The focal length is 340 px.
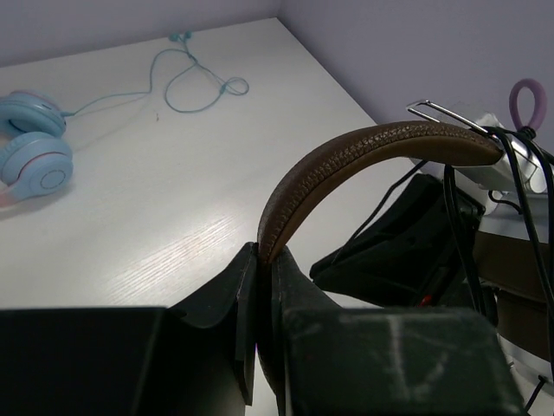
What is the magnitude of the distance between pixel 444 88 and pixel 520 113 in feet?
0.473

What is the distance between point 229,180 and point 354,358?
573 mm

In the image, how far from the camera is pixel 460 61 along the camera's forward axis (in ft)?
2.073

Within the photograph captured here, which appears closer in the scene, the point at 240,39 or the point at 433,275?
the point at 433,275

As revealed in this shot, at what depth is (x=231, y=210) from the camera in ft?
1.855

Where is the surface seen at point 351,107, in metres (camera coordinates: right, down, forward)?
(0.172, -0.251, 0.803)

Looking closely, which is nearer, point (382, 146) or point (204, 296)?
point (204, 296)

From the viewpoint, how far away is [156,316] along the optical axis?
0.125ft

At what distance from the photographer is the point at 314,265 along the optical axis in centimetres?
28.0

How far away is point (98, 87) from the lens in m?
0.593

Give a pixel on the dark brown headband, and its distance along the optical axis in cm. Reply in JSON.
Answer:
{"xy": [364, 146], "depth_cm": 11.1}

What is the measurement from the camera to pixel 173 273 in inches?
19.11

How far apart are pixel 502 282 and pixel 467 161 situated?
70mm

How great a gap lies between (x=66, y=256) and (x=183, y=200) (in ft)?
0.591

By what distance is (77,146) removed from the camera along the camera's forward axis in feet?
1.734

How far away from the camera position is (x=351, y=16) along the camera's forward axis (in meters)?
0.749

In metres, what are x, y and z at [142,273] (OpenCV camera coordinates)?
(-0.192, 0.084, 0.471)

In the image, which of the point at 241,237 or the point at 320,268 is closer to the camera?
the point at 320,268
